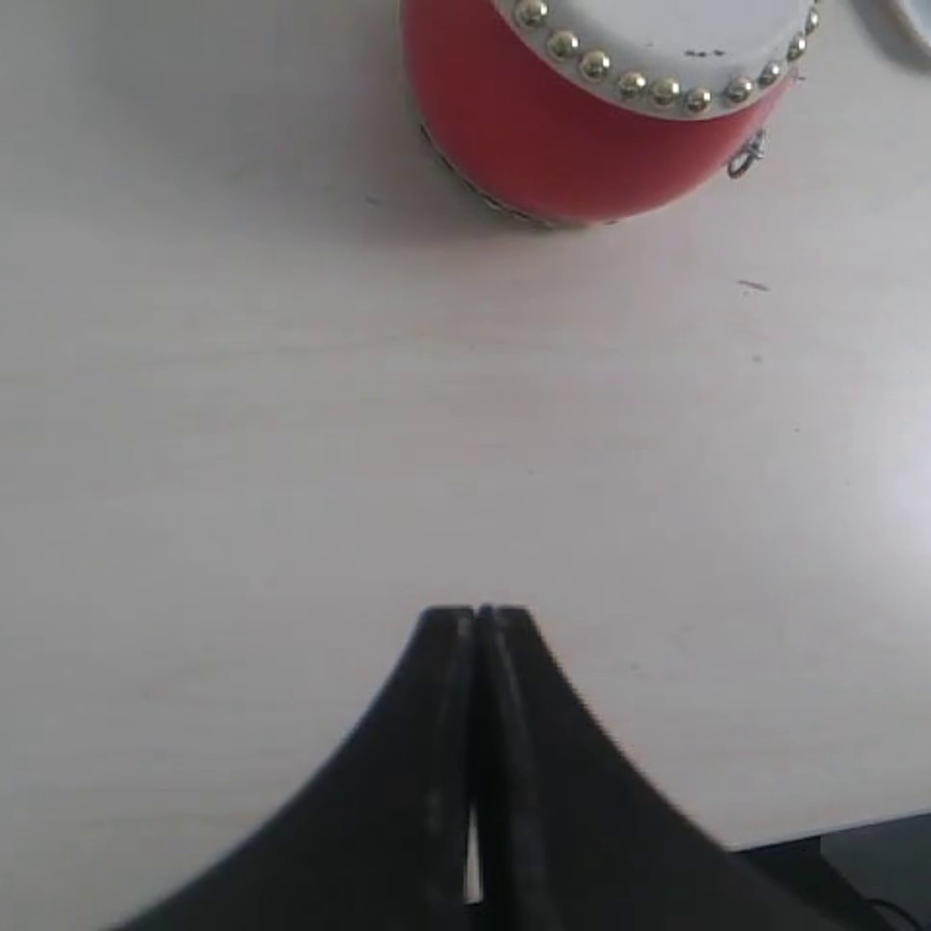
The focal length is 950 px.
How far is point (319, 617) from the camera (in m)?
0.323
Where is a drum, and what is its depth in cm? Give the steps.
Pixel: (580, 111)
Edge pixels: (419, 112), (767, 112)
Size in the image = 767 - 419 = 348 px
Physical size ≈ 11.9 cm
Depth = focal length · physical size / size in the image = 950 · 11.9 / 348 = 32.5 cm
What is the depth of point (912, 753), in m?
0.376
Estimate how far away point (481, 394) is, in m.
0.357
